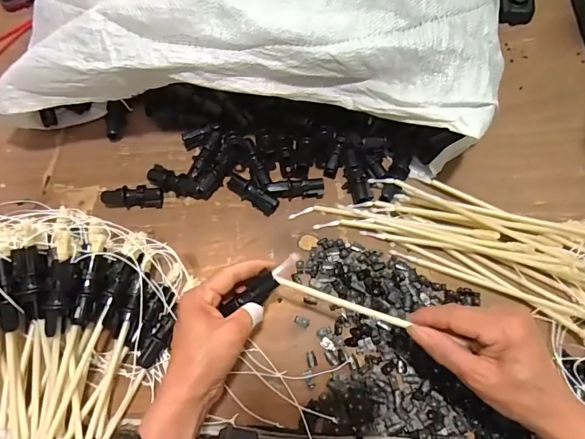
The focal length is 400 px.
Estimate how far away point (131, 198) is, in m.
0.45
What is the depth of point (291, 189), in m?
0.45
